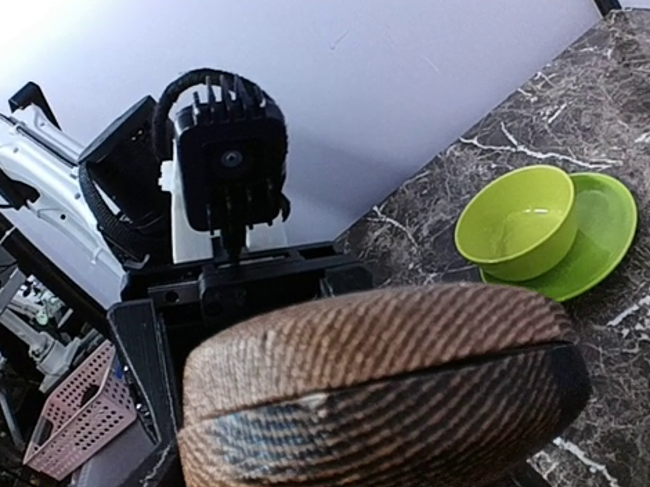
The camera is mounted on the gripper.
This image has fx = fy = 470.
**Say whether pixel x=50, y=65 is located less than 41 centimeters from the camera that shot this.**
No

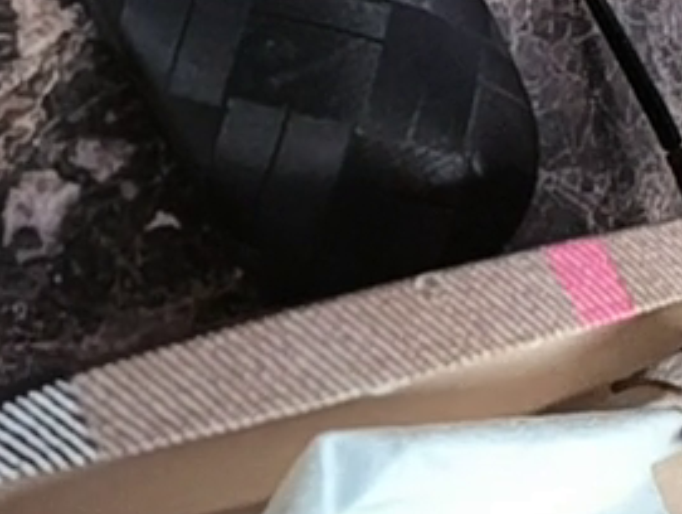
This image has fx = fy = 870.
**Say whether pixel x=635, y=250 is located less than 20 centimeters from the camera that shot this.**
Yes

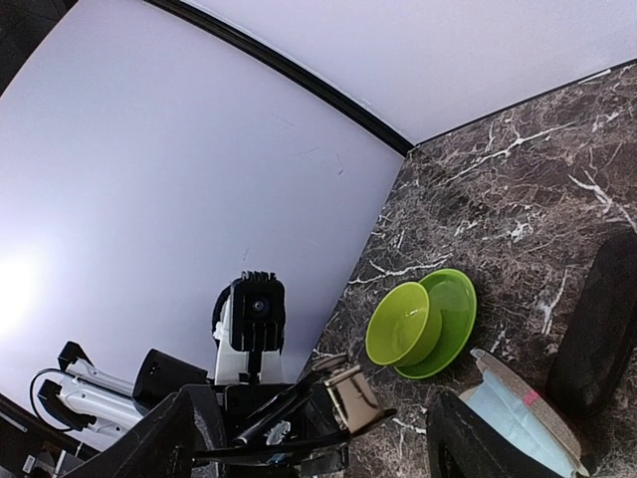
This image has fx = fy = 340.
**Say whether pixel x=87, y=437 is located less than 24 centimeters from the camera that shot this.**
No

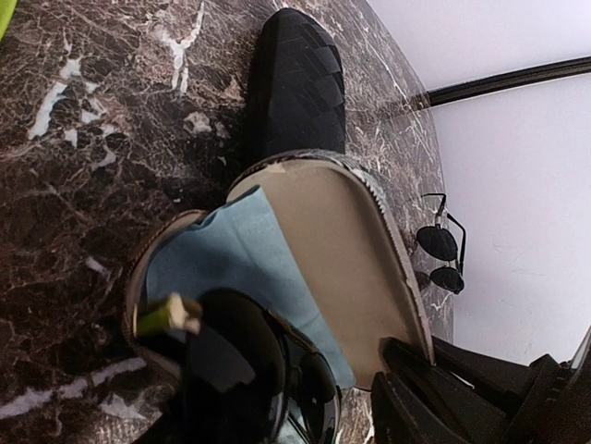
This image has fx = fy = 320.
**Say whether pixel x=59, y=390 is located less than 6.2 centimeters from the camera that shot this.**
No

